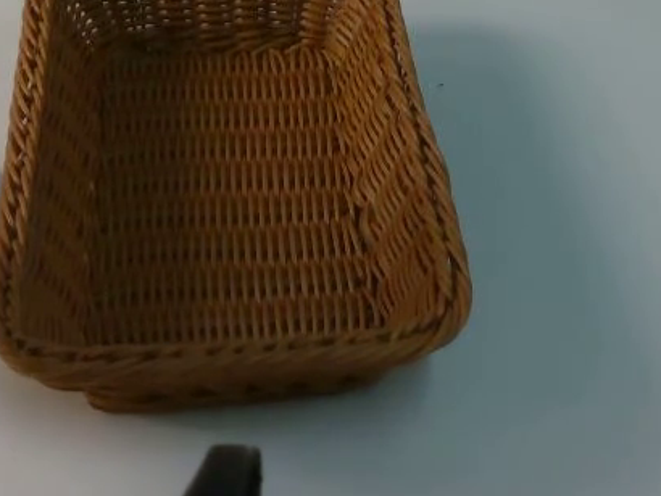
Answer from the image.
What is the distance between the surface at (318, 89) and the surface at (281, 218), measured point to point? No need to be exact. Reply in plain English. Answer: roughly 0.11 m
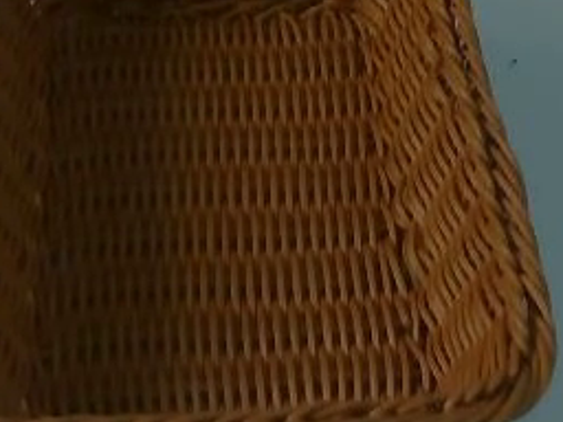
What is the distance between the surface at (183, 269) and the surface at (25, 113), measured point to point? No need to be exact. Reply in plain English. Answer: roughly 0.09 m
